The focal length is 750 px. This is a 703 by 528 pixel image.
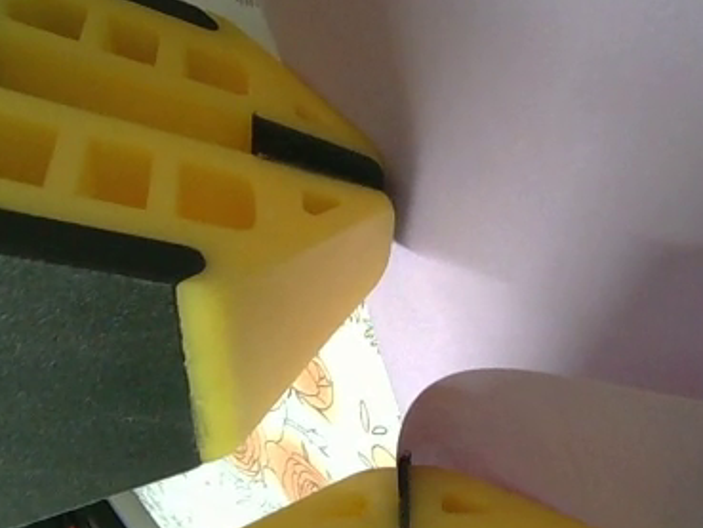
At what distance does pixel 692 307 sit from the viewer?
0.080 meters

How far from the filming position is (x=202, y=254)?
8.2 centimetres

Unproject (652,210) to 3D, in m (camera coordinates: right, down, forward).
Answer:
(0.033, -0.006, 0.079)

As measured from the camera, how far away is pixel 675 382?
0.279ft

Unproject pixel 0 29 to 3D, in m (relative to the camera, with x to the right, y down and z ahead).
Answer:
(-0.044, -0.029, 0.093)

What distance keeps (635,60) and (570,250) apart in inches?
1.00

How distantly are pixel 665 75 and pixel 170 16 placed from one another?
0.074m

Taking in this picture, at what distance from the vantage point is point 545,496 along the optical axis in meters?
0.077

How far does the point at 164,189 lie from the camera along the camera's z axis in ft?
0.283

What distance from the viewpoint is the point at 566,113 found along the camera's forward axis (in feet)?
0.273

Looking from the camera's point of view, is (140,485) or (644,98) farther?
(140,485)

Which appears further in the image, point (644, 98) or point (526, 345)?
point (526, 345)

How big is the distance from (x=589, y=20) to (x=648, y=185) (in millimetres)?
19

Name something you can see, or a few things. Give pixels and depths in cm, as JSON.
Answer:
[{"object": "sheet", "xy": [637, 50], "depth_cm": 7.4}]

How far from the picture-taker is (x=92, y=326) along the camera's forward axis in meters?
0.080

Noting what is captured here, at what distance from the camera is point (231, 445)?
0.100 m

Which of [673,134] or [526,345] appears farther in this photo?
[526,345]

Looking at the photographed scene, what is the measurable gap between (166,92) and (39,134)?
20mm
